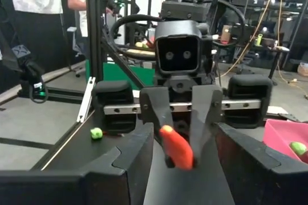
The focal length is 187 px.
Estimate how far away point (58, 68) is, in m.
3.165
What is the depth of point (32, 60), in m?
0.632
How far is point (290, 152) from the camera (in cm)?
42.6
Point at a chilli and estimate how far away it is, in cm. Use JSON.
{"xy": [176, 147], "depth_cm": 12.5}
